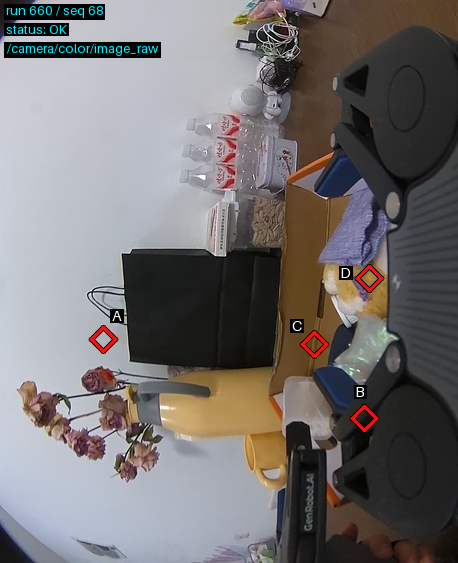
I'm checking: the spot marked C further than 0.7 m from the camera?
no
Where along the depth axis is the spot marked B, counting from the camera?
0.07 m
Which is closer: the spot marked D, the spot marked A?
the spot marked D
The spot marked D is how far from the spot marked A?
0.65 m
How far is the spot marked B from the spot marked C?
0.33 m
